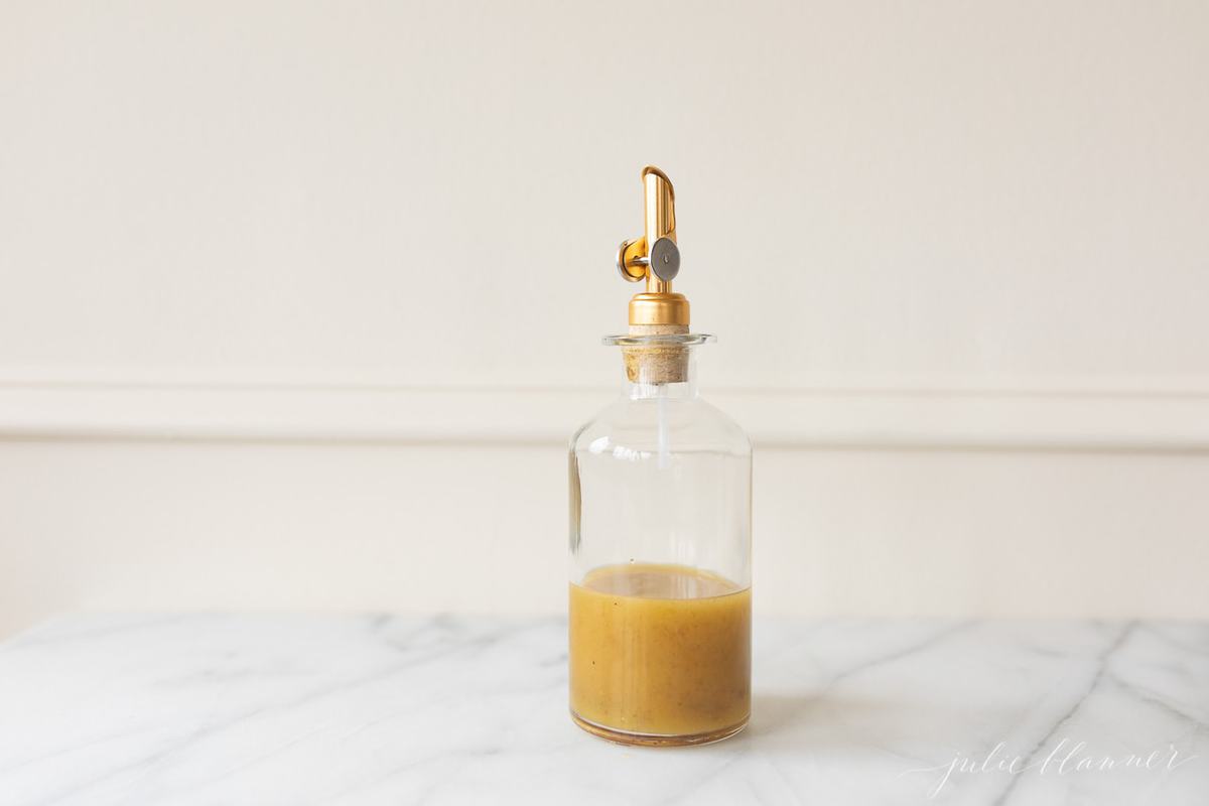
**The length of the glass bottle at pixel (661, 551) is what? Report lengths in inches.**
8.8

**Determine the distance from the bottle base at pixel (657, 736) to the bottle shoulder at pixel (663, 425). Report lengths in inches.**
4.8

**how wide the glass bottle at pixel (661, 551) is? Report lengths in inches.**
2.7

**How long is the bottle shoulder at pixel (663, 425) in reality? Report lengths in inches.**
2.5

**How long does the bottle neck at pixel (659, 382) measure from end to end? Report lengths in inches.**
1.1

